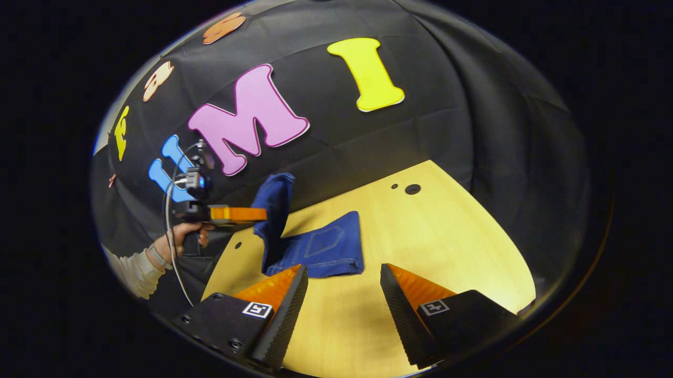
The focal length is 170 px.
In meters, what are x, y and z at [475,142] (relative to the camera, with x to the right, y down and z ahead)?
(0.586, -0.244, 0.502)

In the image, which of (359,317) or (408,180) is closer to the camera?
(359,317)

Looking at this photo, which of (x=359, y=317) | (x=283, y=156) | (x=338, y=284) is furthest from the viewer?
(x=283, y=156)

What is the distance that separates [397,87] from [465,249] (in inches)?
21.38

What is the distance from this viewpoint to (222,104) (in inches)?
14.66

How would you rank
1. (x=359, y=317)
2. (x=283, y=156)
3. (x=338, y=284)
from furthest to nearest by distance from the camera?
(x=283, y=156)
(x=338, y=284)
(x=359, y=317)

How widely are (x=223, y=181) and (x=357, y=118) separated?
1.765 ft

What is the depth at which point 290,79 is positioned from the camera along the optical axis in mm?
370

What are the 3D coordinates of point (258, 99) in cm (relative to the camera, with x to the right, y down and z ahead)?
(-23.8, -32.0, 39.0)

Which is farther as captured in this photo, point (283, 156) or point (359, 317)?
point (283, 156)

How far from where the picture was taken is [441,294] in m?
0.075

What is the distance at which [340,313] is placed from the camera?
26.6 cm

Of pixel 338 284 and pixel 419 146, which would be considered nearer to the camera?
pixel 338 284

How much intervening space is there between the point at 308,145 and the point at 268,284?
1.572 feet

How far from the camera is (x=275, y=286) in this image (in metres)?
0.100

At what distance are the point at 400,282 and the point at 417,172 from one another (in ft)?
1.778

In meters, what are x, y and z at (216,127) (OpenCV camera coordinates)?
(-0.404, -0.247, 0.411)

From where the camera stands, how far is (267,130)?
1.489 feet

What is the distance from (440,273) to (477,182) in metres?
0.575

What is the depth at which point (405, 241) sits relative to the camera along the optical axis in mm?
362

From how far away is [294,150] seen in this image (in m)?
0.513

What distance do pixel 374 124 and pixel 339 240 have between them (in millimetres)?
415

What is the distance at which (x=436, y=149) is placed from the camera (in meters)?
0.557
